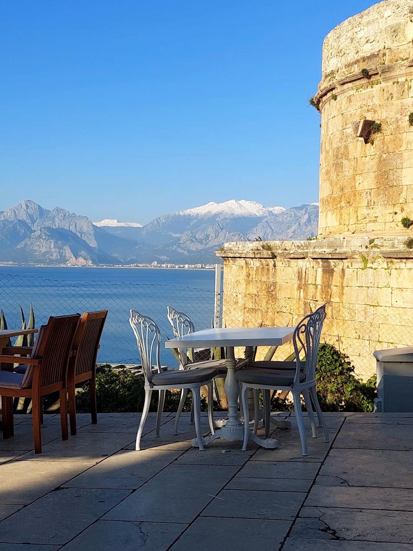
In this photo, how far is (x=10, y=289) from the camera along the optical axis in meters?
65.6

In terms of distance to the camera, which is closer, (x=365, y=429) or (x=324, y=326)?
(x=365, y=429)

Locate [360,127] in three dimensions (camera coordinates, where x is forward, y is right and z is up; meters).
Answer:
(11.51, 2.74, 2.64)

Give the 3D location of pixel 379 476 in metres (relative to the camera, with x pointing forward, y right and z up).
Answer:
(4.01, 1.08, -1.25)

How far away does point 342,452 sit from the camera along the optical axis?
4621mm

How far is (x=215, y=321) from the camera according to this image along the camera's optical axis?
37.0 ft

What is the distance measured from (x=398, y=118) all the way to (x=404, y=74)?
2.41 ft

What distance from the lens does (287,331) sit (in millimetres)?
5367

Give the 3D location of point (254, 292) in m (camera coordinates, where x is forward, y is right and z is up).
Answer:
(13.50, 0.99, -0.35)

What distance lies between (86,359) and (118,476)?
1.65 metres

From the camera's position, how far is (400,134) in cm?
1121

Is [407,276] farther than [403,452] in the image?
Yes

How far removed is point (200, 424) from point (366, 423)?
143 cm

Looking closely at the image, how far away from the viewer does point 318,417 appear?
5.32 m

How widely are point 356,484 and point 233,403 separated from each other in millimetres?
1395

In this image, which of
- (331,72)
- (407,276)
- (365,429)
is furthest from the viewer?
(331,72)

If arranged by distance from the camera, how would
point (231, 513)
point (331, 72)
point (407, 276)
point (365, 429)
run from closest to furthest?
point (231, 513)
point (365, 429)
point (407, 276)
point (331, 72)

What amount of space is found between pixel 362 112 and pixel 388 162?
1.14m

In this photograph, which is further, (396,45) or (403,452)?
(396,45)

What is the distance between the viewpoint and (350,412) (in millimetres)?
6777

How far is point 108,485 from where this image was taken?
3986 millimetres

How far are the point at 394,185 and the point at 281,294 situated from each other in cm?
295

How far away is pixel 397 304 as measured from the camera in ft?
33.3
